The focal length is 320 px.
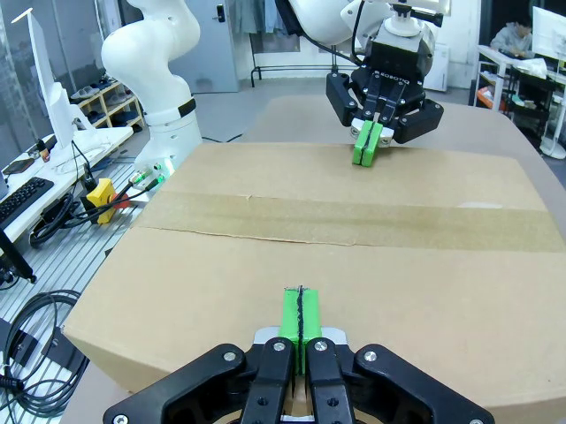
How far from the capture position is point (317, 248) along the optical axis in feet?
0.645

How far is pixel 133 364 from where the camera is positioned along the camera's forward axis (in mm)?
154

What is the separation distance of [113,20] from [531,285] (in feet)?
15.119

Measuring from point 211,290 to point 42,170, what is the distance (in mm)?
1032

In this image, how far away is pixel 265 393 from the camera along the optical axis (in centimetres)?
7.7

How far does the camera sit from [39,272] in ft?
2.025

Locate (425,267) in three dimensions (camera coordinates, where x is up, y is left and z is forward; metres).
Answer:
(-0.026, -0.087, 0.171)

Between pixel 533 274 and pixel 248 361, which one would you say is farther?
pixel 533 274

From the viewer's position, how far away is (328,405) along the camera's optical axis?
7.5 cm

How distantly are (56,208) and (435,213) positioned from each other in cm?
85.4

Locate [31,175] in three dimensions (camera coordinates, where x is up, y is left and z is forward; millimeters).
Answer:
(156, 820, 860)

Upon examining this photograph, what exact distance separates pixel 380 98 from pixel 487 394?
0.272m

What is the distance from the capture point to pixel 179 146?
0.680 metres

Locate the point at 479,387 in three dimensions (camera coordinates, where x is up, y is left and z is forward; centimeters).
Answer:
(-7.3, -9.0, 10.9)

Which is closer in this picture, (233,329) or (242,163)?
(233,329)

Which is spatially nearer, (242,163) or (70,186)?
(242,163)

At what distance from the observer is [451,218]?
199 mm

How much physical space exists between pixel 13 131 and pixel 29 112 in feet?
0.889

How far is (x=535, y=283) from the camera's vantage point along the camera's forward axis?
0.466ft

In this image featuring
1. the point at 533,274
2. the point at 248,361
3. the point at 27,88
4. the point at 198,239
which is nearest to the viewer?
the point at 248,361

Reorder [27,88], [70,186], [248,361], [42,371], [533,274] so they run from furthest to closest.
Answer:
1. [27,88]
2. [70,186]
3. [42,371]
4. [533,274]
5. [248,361]

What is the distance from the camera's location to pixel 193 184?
280mm

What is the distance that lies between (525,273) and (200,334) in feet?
0.624
